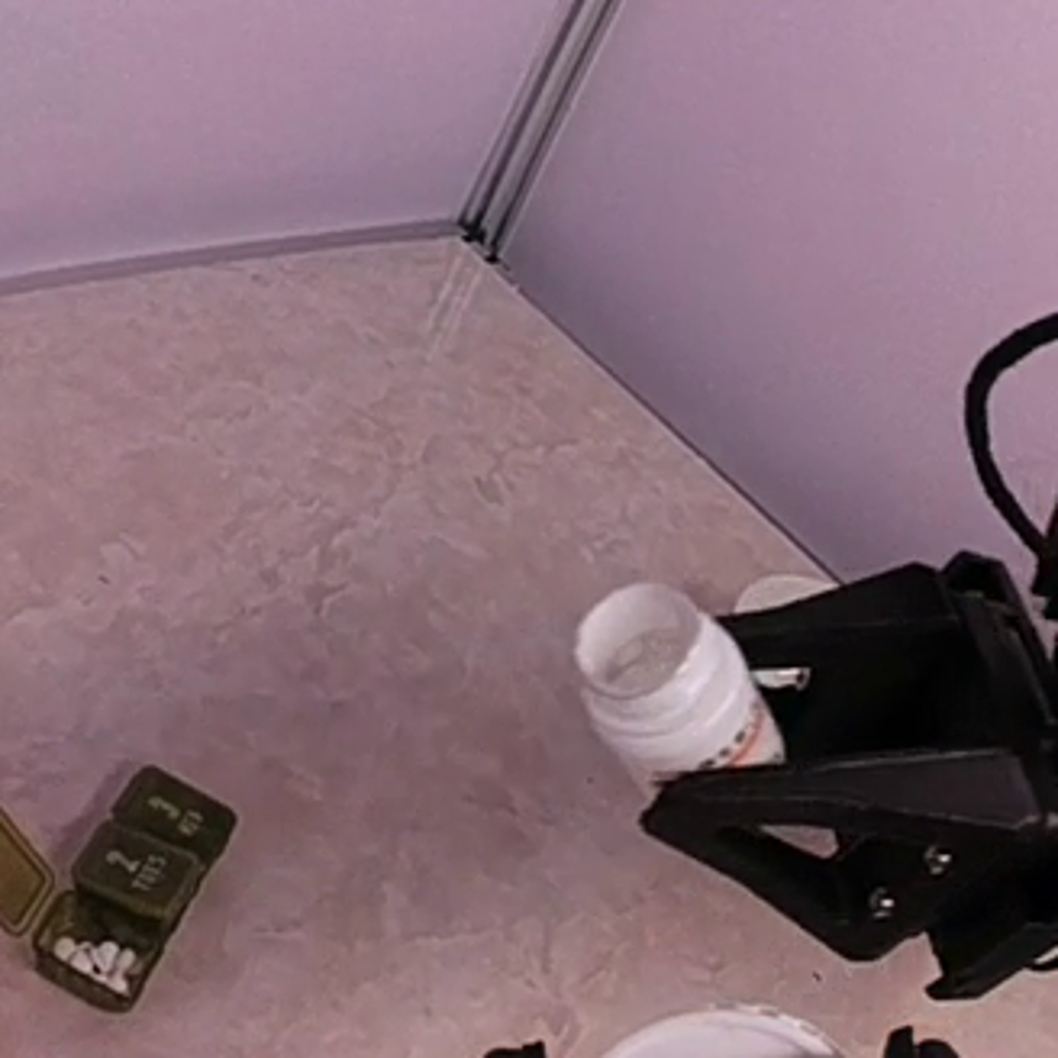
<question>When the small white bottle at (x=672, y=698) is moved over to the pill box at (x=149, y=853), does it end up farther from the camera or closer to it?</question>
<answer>farther</answer>
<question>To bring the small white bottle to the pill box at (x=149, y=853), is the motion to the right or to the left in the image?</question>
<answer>left</answer>
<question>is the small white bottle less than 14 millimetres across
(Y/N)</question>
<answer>N</answer>
